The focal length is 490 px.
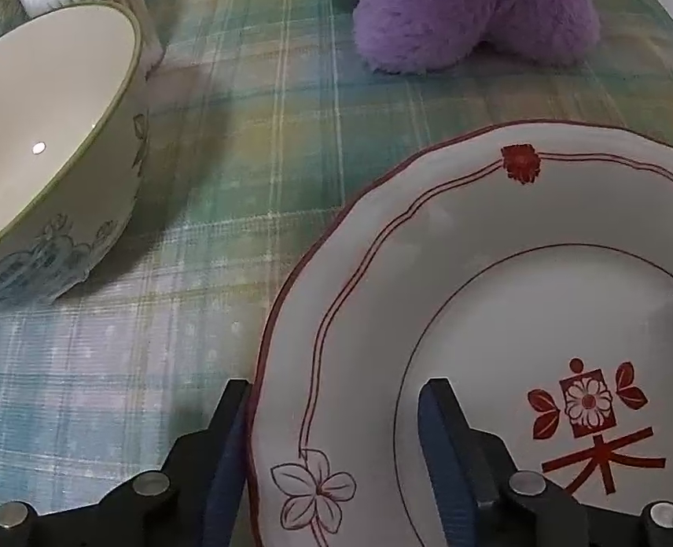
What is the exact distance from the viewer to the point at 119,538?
61 millimetres

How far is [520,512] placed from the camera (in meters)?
0.070

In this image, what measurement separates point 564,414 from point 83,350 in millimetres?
156

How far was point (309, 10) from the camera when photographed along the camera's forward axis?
23.1 cm

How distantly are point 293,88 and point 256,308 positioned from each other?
10.4cm

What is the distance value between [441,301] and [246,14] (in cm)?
20.0

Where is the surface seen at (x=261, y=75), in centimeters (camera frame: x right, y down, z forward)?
(-3.5, -9.1, 20.7)

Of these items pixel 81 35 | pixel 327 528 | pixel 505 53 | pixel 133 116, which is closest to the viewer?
pixel 327 528

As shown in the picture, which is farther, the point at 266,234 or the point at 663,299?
the point at 266,234

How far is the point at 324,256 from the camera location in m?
0.120

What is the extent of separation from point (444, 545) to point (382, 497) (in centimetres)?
2.2

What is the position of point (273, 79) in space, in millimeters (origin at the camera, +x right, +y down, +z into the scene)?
(-28, -87, 205)

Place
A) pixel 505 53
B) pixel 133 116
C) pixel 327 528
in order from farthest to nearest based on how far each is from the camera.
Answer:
pixel 505 53
pixel 133 116
pixel 327 528

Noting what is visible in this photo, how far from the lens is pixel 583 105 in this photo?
17.8cm

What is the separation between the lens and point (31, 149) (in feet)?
0.523

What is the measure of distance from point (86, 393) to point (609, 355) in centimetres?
16.7

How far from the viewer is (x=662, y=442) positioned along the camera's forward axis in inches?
4.31

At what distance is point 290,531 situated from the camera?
0.091m

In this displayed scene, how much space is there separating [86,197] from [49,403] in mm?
81

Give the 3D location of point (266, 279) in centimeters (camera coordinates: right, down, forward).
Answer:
(-2.3, 0.2, 15.7)

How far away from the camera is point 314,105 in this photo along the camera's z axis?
0.634 feet

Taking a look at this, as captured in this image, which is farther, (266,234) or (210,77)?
(210,77)

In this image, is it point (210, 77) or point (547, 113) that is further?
point (210, 77)
